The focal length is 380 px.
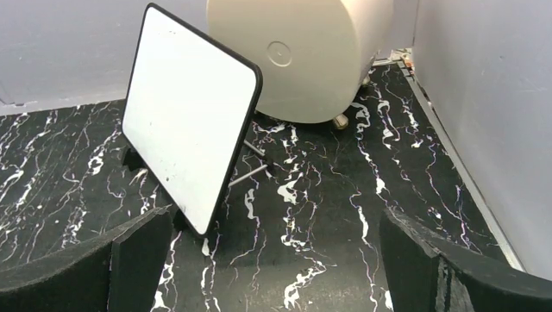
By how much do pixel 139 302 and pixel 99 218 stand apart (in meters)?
0.451

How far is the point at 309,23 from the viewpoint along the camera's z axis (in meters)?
0.463

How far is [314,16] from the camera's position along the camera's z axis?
45.4 cm

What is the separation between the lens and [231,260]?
0.445 m

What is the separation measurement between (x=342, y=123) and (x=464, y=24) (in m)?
0.213

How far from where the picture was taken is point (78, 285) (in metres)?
0.085

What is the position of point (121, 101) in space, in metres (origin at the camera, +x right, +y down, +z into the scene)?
(-0.294, -0.104, 0.729)

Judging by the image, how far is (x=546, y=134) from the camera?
1.182 ft

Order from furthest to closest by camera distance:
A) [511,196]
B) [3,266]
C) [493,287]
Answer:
[3,266], [511,196], [493,287]

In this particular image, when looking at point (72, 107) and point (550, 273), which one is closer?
point (550, 273)

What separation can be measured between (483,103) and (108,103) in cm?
64.0

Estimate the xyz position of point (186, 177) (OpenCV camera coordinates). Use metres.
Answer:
(-0.108, 0.026, 0.461)

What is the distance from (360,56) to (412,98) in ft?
0.681

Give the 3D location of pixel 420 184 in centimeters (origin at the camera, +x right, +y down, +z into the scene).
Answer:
(19.5, 3.8, 49.4)

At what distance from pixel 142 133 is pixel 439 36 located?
18.87 inches

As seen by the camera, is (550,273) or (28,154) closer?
(550,273)

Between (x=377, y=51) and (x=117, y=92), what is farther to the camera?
(x=117, y=92)

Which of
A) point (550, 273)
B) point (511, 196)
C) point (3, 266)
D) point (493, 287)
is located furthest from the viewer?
point (3, 266)

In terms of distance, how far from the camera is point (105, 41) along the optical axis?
68.9 cm

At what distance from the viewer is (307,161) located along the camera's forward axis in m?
0.551

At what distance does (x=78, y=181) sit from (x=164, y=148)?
175 mm

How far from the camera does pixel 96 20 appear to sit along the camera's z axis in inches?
26.16

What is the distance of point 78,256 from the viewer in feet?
0.311
